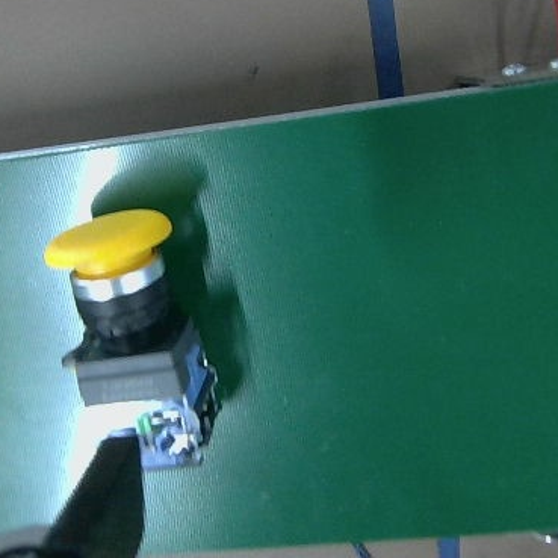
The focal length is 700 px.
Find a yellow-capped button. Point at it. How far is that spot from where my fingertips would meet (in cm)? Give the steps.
Where the fingertips would meet: pixel (351, 448), depth ≈ 16.0 cm
Yellow-capped button: pixel (109, 247), depth ≈ 21.1 cm
Forward = object depth − fingertip depth = 21.1 − 16.0 = 5.1 cm
Right of the fingertips ≈ -6.9 cm
Down from the fingertips ≈ -4.2 cm
Distance = √(forward² + right² + down²) = √(5.1² + (-6.9)² + (-4.2)²) = 9.6 cm
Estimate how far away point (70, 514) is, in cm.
11.4
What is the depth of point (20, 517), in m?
0.259
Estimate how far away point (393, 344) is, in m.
0.235
